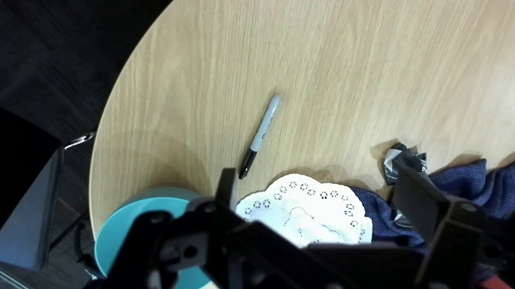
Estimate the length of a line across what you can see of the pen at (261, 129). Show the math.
Real size: about 13.4 cm
Endpoints: (239, 178), (278, 94)
Apparent size = sqrt((278 - 239)^2 + (178 - 94)^2) = 93 px
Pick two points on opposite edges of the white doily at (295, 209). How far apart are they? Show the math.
Real size: about 21.1 cm
Endpoints: (246, 197), (372, 229)
Apparent size = sqrt((372 - 246)^2 + (229 - 197)^2) = 130 px
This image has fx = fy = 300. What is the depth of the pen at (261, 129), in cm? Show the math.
Depth = focal length * real size / apparent size = 300 * 13.4 / 93 = 43.2 cm
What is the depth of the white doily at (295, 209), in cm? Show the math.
Depth = focal length * real size / apparent size = 300 * 21.1 / 130 = 48.7 cm
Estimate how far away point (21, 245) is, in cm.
72.1
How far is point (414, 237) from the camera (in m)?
0.482
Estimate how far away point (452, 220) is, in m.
0.100
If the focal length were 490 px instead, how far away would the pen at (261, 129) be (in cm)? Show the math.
Depth = focal length * real size / apparent size = 490 * 13.4 / 93 = 70.6 cm
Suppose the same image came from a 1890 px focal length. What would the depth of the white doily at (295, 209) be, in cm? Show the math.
Depth = focal length * real size / apparent size = 1890 * 21.1 / 130 = 306.8 cm
